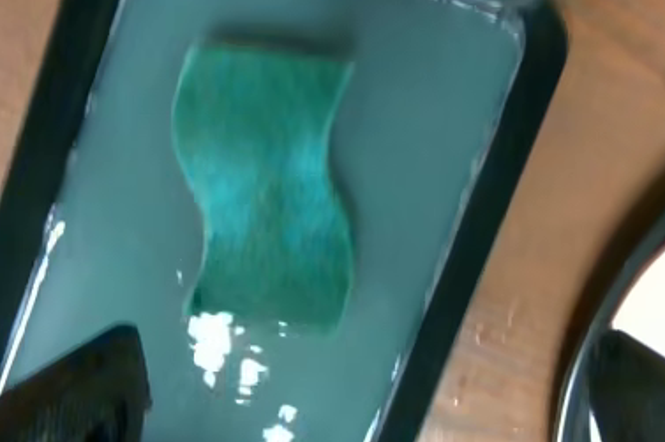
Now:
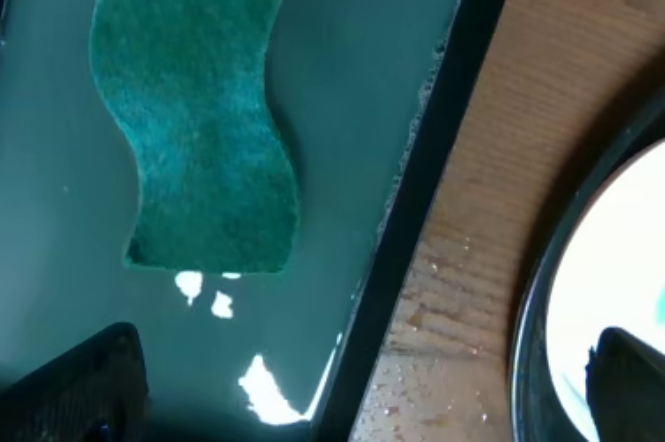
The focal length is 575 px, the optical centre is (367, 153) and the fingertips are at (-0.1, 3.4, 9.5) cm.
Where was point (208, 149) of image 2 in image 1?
[272, 210]
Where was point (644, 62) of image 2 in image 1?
out of view
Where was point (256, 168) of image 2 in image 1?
[315, 230]
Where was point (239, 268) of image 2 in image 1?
[292, 325]
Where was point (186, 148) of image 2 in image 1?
[251, 208]
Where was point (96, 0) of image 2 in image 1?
[182, 68]
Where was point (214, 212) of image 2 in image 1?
[272, 270]
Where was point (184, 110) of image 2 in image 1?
[253, 172]
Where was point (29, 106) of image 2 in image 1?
[110, 163]
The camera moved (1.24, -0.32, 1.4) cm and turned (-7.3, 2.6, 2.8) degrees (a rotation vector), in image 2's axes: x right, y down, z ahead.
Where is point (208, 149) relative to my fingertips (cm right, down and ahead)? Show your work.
Same point in image 1: (272, 210)
Lens distortion: small
Corrected for the turn = (272, 210) rotated by (7.3, -2.6, -2.8) degrees = (247, 142)
Disparity in x = 247 - 208 = 39 px
Pixels from centre = 247 - 367 = -120 px
Depth = (focal length * move right - pixels from centre * move ahead) / disparity = (575 * 1.24 - (-120) * 1.4) / 39 = (713 - (-168)) / 39 = 881 / 39 = 22.6 cm
Right of the camera = (x - centre x) * depth / focal length = (208 - 367) * 22.6 / 575 = -6.2 cm
Down from the camera = (y - centre y) * depth / focal length = (149 - 153) * 22.6 / 575 = -0.2 cm
From the fingertips = (right, down, depth) - fingertips = (-6.2, -0.2, 22.6) - (-0.1, 3.4, 9.5) = (-6.1, -3.6, 13.1) cm
Between the fingers? no
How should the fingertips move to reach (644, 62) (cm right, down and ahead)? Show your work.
Same point in image 1: out of view, so can't triangulate
Estimated depth: about 26.4 cm
Right of the camera = (x - centre x) * depth / focal length = (644 - 367) * 26.4 / 575 = 12.7 cm
Down from the camera = (y - centre y) * depth / focal length = (62 - 153) * 26.4 / 575 = -4.2 cm
From the fingertips = (right, down, depth) - fingertips = (12.7, -4.2, 26.4) - (-0.1, 3.4, 9.5) = (12.8, -7.6, 16.9) cm
Between the fingers? no
